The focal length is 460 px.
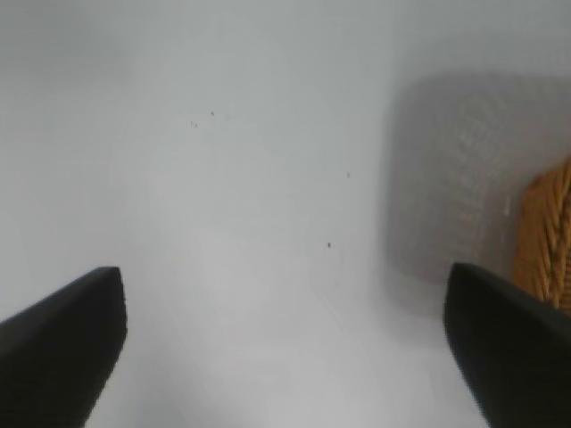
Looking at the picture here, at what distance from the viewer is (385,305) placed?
339 mm

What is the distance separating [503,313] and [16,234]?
0.328 metres

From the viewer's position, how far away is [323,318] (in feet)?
1.113

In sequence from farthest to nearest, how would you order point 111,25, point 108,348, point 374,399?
1. point 374,399
2. point 111,25
3. point 108,348

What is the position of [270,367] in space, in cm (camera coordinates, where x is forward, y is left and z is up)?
(34.6, 1.6, -12.9)

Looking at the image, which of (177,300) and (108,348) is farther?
(177,300)

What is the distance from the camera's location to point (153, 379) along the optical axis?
346 mm

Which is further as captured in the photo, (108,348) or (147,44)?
(147,44)

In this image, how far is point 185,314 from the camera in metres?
0.336

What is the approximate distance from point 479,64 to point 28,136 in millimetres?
310

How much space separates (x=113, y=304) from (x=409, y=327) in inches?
10.71

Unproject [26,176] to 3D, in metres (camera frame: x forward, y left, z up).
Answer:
(0.318, 0.183, 0.014)

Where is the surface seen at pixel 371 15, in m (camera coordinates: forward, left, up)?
(0.308, -0.053, 0.120)

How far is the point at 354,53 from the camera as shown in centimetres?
31.2

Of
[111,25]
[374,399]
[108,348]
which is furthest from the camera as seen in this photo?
[374,399]

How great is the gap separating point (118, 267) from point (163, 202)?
59mm

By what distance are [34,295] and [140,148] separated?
137 mm

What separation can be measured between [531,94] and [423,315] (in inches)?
6.80

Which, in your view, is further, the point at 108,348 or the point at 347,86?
the point at 347,86

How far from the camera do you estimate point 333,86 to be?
0.314m

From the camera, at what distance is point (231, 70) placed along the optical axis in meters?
0.312

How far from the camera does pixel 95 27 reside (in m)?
0.306

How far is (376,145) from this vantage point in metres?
0.320
